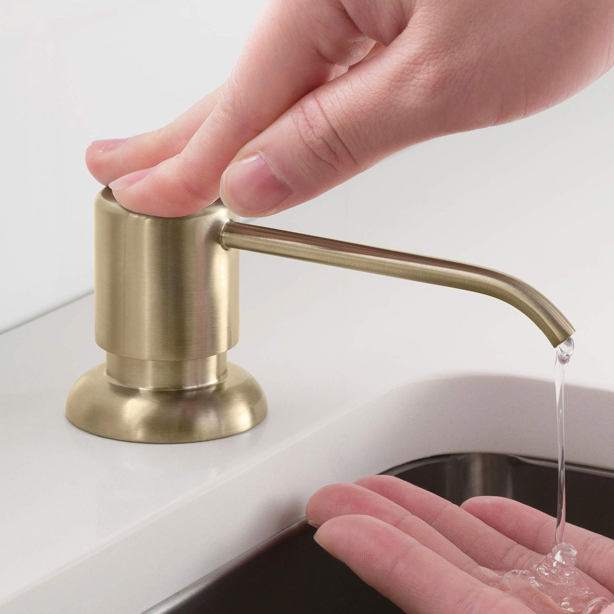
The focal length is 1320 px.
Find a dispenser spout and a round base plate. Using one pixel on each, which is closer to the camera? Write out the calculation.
Dispenser spout: at (401, 270), depth ≈ 32.3 cm
Round base plate: at (165, 409), depth ≈ 36.3 cm
Compare the depths: 32.3 < 36.3
Closer: dispenser spout
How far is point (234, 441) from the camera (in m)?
0.367
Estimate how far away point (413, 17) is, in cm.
30.4
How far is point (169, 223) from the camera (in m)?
0.343
